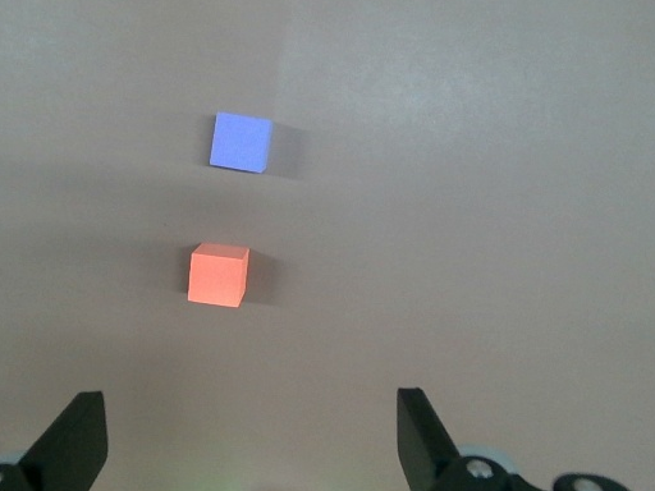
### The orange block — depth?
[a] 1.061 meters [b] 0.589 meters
b

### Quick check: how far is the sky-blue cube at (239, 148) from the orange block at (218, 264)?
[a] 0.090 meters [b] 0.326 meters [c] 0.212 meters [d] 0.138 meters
d

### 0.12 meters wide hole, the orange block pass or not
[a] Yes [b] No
a

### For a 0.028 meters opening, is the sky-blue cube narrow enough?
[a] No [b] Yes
a

